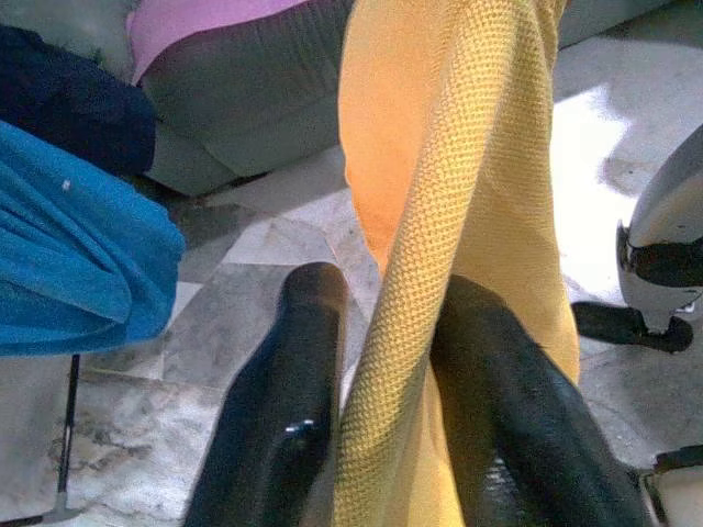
Operator: How far away from the viewer does the spot at pixel 592,79 sit? No need to be exact. Say it as you would aloud.
Robot: one thousand three millimetres
Operator: Which one is closer up, the spot at pixel 69,435 or the spot at pixel 673,272?
Robot: the spot at pixel 673,272
Operator: Let me know the depth of the spot at pixel 231,227. No need to be exact. Say it as you would aloud.
Robot: one thousand one hundred eleven millimetres
Operator: Quick one: the spot at pixel 204,393 nearer the lens than the spot at pixel 645,242? (Y/N)
Robot: N
Operator: How distant is the spot at pixel 426,281 from the spot at pixel 231,227? No need to be exact. Say it as you would aloud.
Robot: one thousand ninety-seven millimetres
Operator: The spot at pixel 426,281 is how far from the camera? No need to be exact. Say it as you would aloud.
Robot: sixty-five millimetres
Operator: Between the spot at pixel 645,242 and the spot at pixel 592,79, how far is it? No need to be exact. Say it as you would aloud.
Robot: seven hundred twenty-three millimetres
